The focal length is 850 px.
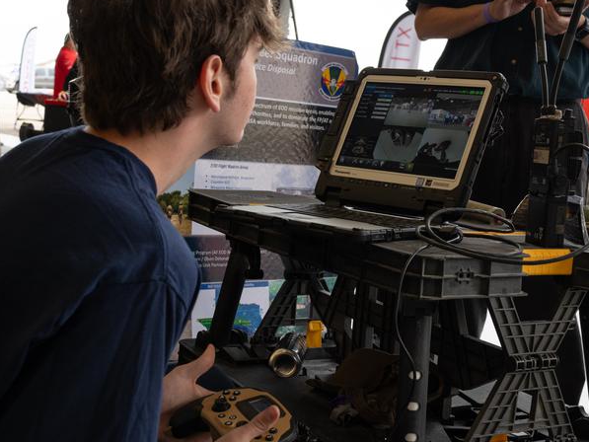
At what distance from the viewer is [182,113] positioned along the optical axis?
995 mm

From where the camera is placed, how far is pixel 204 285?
2906mm

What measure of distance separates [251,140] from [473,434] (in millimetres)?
1707

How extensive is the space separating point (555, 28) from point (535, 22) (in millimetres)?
302

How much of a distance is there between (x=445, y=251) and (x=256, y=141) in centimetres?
169

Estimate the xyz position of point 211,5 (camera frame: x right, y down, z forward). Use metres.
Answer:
(-0.09, -0.25, 0.98)

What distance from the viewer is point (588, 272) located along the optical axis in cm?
147

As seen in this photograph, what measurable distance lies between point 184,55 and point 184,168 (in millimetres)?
163

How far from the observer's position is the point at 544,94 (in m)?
1.58

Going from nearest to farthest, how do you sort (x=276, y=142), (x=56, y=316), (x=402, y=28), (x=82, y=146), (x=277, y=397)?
(x=56, y=316), (x=82, y=146), (x=277, y=397), (x=276, y=142), (x=402, y=28)

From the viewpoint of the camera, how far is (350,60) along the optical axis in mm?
3157

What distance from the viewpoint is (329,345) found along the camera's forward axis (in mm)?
2429

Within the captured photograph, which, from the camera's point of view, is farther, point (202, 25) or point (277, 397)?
point (277, 397)

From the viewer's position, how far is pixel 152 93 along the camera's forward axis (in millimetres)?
960

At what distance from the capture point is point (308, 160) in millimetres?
3078

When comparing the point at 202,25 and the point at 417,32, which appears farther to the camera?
the point at 417,32

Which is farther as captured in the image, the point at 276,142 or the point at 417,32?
the point at 276,142

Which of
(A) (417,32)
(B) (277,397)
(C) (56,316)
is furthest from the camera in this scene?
(A) (417,32)

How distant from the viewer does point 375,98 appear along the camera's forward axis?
1862 millimetres

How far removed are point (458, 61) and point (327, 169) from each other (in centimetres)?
58

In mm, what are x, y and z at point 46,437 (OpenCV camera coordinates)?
(-222, 194, 774)

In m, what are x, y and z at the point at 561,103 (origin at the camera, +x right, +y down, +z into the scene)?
(0.67, -0.29, 2.09)

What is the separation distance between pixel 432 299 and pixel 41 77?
731 inches
